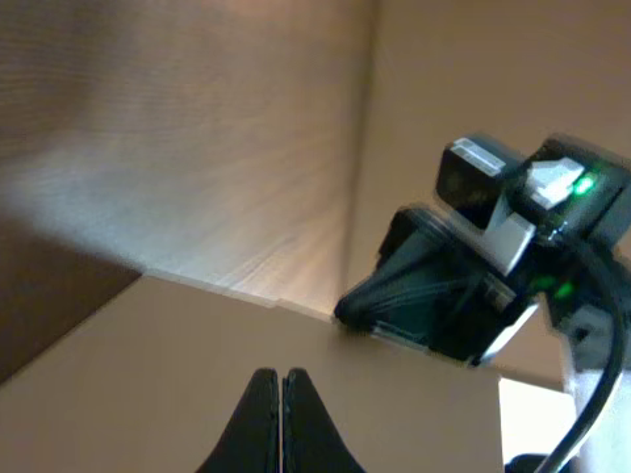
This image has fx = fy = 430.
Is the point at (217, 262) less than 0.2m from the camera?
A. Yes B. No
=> B. No
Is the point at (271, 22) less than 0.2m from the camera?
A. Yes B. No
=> B. No
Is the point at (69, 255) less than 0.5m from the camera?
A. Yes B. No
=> A. Yes
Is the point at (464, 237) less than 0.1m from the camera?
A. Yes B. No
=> B. No
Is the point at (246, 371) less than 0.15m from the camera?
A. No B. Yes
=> A. No
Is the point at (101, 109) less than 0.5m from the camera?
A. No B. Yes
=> B. Yes
